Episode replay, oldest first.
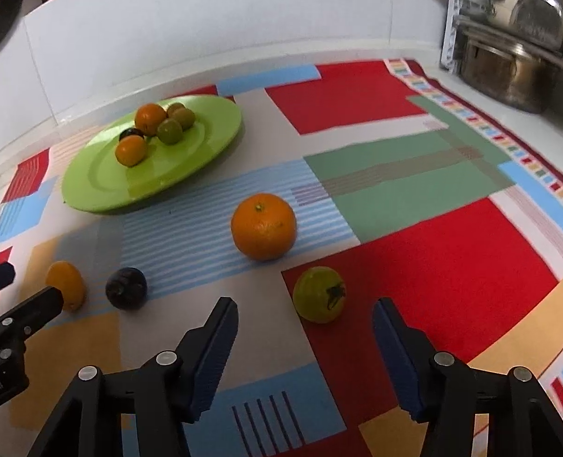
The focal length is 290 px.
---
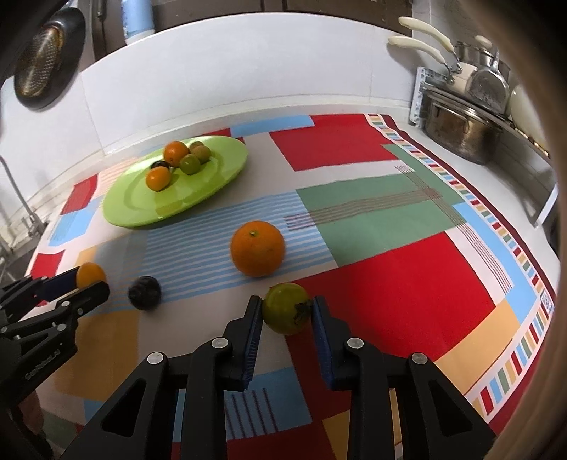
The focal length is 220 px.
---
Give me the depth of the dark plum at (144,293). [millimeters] 134 millimeters
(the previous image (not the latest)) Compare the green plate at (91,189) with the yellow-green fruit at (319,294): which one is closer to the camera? the yellow-green fruit
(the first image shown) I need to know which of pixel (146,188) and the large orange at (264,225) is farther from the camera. pixel (146,188)
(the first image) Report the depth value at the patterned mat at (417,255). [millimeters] 173 millimeters
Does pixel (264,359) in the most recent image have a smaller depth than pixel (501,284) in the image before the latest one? yes
